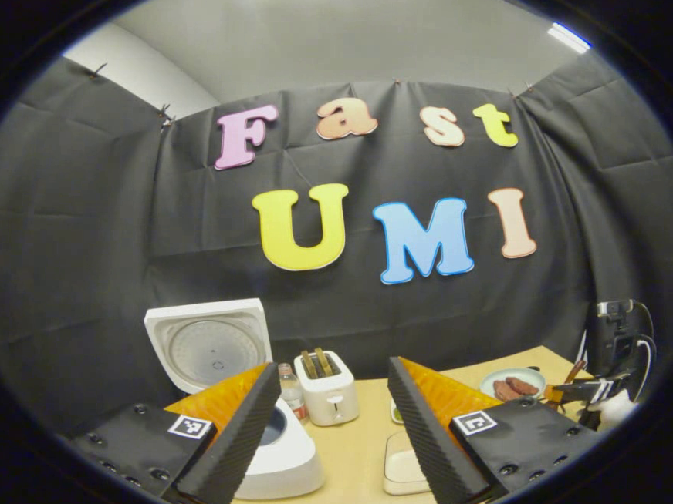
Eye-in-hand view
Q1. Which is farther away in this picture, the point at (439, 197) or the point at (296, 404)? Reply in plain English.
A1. Probably the point at (439, 197).

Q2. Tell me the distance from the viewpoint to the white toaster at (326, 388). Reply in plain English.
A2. Depth: 0.49 m.

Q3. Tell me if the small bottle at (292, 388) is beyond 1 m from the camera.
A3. No

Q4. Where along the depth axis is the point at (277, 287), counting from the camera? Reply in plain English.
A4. Depth: 0.84 m.

